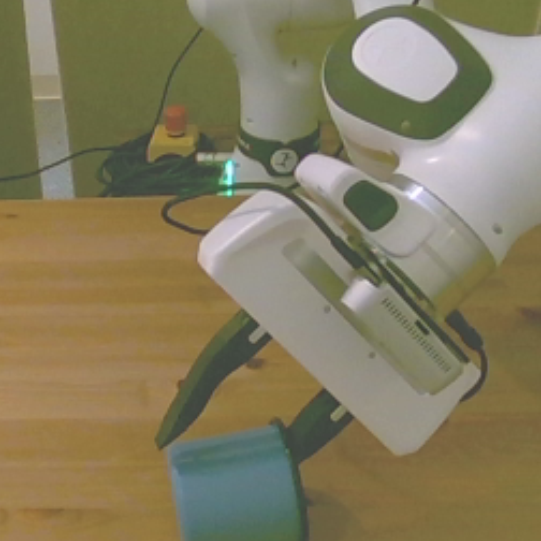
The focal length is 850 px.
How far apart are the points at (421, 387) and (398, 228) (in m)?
0.116
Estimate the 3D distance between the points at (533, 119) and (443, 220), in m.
0.077
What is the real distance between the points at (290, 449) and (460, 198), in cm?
18.7
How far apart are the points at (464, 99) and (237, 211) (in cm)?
14.9
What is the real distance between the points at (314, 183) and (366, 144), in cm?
8.5
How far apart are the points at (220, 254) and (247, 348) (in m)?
0.066
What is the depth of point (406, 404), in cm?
53.7
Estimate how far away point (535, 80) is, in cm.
49.2
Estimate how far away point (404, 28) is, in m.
0.524
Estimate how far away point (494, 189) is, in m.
0.488
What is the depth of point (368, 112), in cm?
52.5
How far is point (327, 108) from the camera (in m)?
0.557
